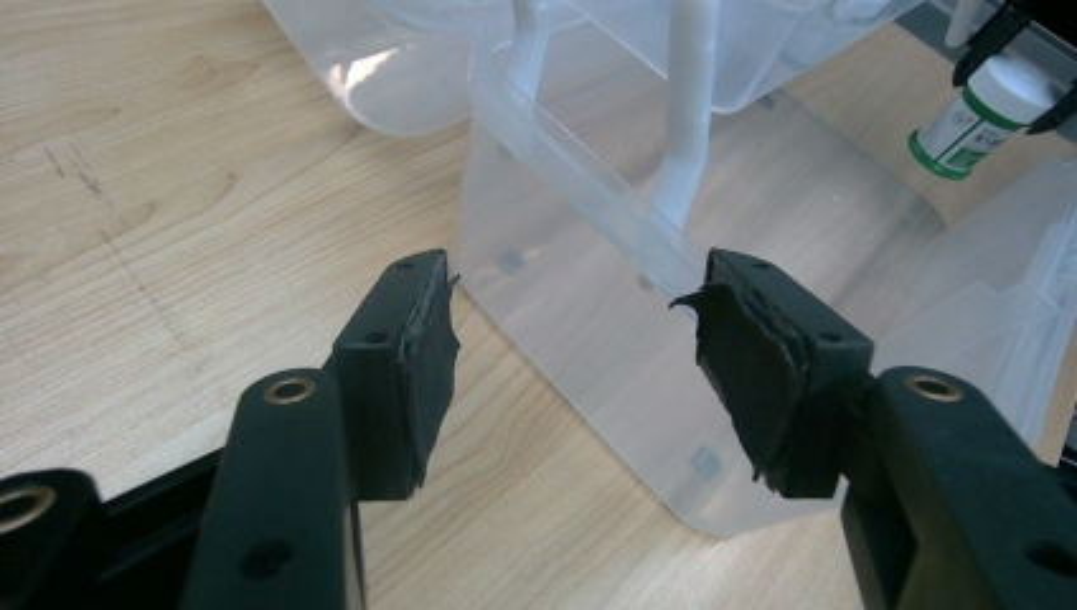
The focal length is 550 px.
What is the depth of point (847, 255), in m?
0.317
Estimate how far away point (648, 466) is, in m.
0.215
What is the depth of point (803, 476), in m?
0.084
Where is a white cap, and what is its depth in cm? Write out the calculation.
Location: (1012, 85)
Endpoints: (987, 61), (1041, 115)
Apparent span = sqrt((1041 - 987)**2 + (115 - 61)**2) = 76 px
Physical span ~ 3.8 cm
Depth = focal length * physical span / apparent span = 550 * 3.8 / 76 = 27.5 cm
